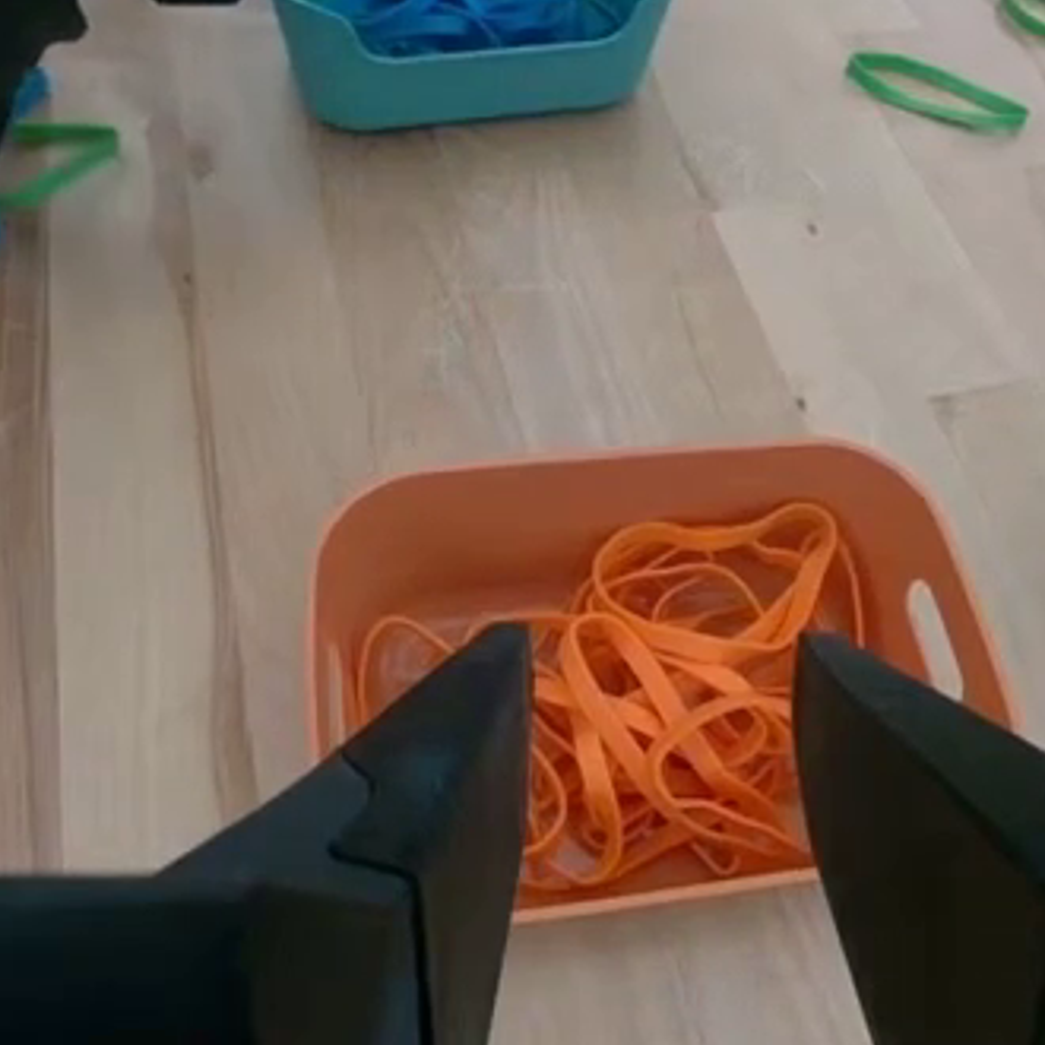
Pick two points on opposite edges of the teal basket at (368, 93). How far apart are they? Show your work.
Actual size ≈ 13.7 cm
Edges: (280, 22), (660, 22)
Apparent size = 660 − 280 = 380 px
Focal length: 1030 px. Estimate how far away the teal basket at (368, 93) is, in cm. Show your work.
Depth = focal length × actual size ÷ apparent size = 1030 × 13.7 ÷ 380 = 37.1 cm
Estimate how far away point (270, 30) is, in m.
0.419
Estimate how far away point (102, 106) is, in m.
0.385
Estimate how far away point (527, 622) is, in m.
0.269
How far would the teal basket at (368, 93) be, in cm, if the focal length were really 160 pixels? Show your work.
Depth = focal length × actual size ÷ apparent size = 160 × 13.7 ÷ 380 = 5.8 cm
